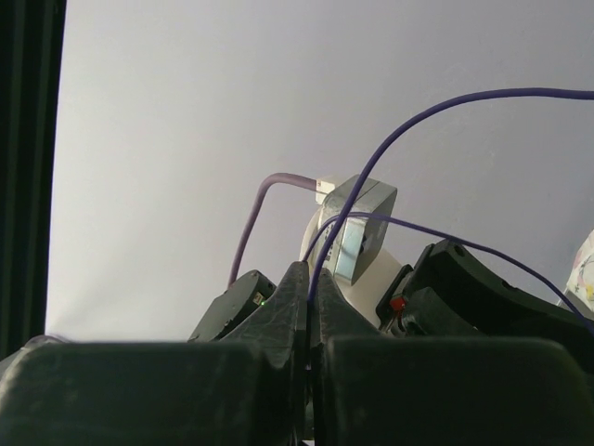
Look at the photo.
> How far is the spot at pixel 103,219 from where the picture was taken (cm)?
It's roughly 82.5 centimeters from the lens.
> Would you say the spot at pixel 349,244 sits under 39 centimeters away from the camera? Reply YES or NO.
YES
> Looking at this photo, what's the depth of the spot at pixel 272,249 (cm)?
75.2 centimeters or so.
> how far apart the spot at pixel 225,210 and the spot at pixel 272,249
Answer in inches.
Estimated: 4.5 inches.
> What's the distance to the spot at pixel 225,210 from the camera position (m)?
The spot at pixel 225,210 sits about 0.752 meters away.
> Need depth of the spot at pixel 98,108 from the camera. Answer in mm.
753 millimeters or so.
